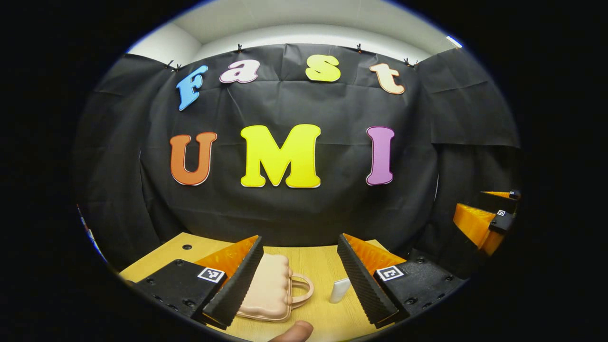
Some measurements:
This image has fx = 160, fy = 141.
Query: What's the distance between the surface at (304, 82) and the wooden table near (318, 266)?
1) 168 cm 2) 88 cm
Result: 2
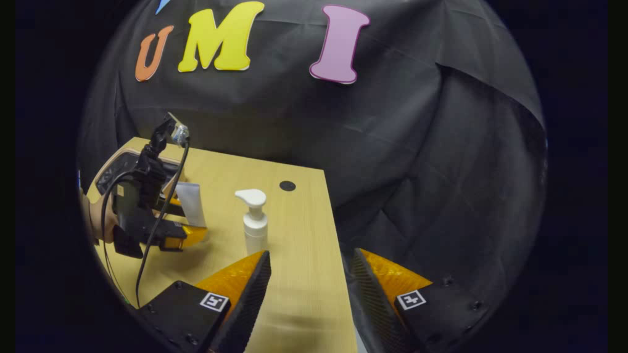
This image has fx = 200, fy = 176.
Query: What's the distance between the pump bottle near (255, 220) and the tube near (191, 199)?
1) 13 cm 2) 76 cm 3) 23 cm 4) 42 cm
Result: 1
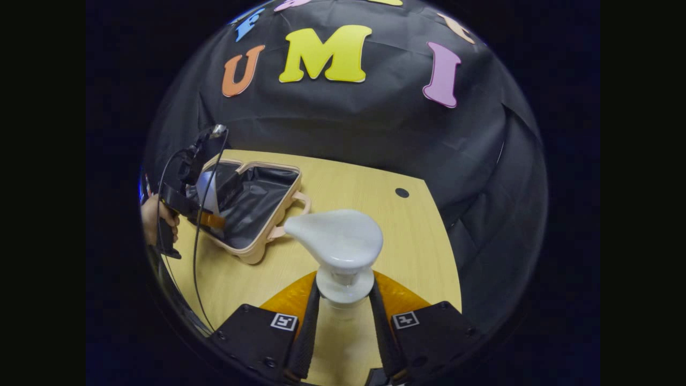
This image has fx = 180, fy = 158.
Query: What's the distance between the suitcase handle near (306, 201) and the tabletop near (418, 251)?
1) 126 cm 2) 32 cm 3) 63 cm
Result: 2
